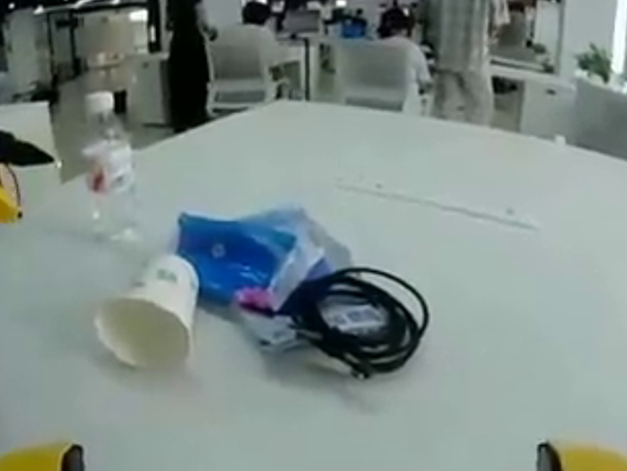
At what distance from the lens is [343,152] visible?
80.1 cm

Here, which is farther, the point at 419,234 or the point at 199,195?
the point at 199,195

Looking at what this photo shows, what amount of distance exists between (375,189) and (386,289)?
10.43 inches

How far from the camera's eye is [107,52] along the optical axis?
5197mm

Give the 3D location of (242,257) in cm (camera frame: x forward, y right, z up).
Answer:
(39.0, -6.4, -1.9)

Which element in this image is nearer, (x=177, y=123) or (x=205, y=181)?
(x=205, y=181)

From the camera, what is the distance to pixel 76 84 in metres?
5.056

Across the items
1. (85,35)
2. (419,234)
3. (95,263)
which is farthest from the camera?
(85,35)

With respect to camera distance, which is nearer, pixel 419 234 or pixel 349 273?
pixel 349 273

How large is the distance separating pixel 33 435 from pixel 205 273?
20.8cm

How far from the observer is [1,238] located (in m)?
0.499

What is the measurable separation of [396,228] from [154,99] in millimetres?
4412

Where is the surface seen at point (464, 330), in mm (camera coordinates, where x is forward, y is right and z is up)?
(347, 129, -80)

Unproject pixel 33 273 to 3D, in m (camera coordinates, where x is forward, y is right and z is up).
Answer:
(0.420, -0.320, -0.039)

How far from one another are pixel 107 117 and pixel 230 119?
0.659 m

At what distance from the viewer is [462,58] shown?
7.898ft

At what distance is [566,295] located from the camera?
0.390m

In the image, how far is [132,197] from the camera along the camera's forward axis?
1.603 ft

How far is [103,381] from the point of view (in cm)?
28.8

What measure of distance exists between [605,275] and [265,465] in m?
0.429

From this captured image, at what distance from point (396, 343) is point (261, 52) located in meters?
2.920

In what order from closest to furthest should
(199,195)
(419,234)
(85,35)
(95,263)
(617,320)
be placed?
(617,320) < (95,263) < (419,234) < (199,195) < (85,35)

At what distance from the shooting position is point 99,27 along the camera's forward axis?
5.095m
